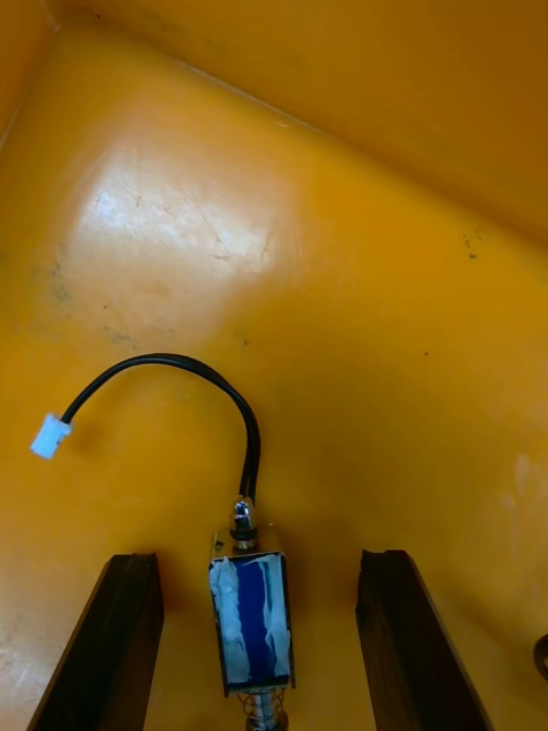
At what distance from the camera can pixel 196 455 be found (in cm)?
10.4

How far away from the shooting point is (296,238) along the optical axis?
104mm

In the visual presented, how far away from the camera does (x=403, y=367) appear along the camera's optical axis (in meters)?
0.105

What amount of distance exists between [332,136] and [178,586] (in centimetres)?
11.1

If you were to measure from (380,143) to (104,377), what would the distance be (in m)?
0.079

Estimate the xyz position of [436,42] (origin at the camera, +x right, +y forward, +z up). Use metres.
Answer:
(0.028, 0.071, 0.050)

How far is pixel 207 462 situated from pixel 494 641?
0.270 feet

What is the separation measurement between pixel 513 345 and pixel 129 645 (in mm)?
103

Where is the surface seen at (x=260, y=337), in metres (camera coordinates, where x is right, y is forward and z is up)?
(-0.001, 0.104, 0.004)

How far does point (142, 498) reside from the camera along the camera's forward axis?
10.4cm

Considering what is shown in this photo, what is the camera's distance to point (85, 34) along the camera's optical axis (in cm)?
10.2

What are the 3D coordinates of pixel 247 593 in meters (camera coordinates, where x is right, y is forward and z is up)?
(-0.003, 0.091, -0.049)

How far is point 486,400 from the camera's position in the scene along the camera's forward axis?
0.349ft

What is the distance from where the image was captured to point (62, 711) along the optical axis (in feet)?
0.222

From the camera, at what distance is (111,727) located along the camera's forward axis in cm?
7.0

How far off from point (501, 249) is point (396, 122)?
0.040 meters

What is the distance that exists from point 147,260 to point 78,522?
6.3 centimetres

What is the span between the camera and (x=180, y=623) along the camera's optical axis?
0.344 ft
